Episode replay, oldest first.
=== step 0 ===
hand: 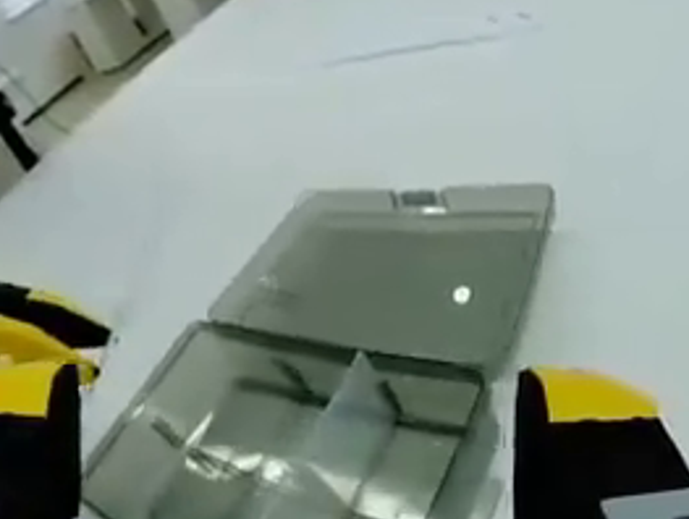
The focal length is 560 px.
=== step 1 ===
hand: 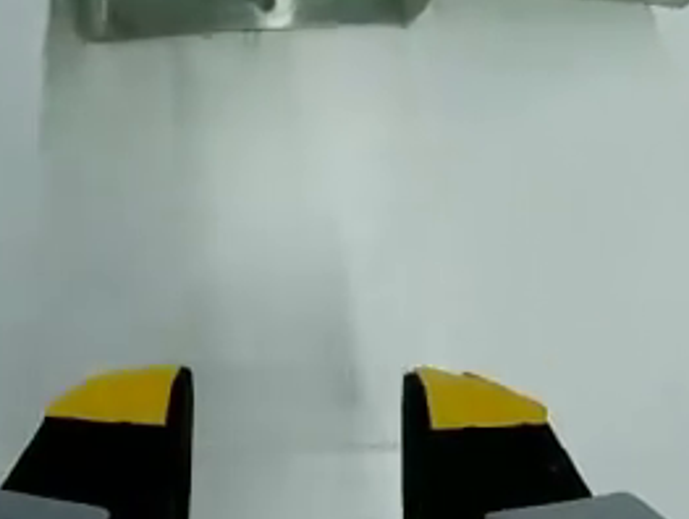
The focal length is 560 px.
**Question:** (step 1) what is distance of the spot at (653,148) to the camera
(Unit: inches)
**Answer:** 7.5 inches

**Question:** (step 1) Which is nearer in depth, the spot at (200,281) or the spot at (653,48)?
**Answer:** the spot at (200,281)

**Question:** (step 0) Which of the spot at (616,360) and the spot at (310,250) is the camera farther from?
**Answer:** the spot at (310,250)

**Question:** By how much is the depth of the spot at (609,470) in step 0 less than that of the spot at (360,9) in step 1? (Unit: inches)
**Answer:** 1.5 inches

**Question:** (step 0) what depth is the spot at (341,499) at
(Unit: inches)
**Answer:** 9.0 inches

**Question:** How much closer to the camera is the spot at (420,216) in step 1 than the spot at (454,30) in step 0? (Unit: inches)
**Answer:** 13.8 inches

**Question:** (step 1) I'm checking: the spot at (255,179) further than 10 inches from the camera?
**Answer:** no

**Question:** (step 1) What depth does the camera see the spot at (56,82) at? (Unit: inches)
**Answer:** 5.7 inches

